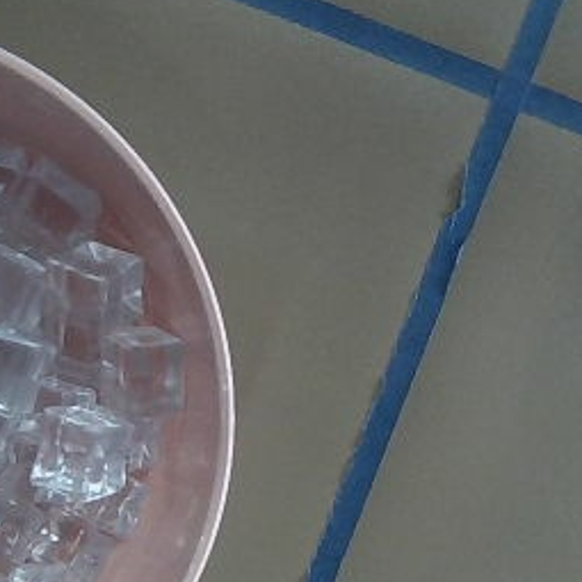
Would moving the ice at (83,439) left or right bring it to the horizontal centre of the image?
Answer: right
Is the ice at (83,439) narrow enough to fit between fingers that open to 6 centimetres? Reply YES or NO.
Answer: YES
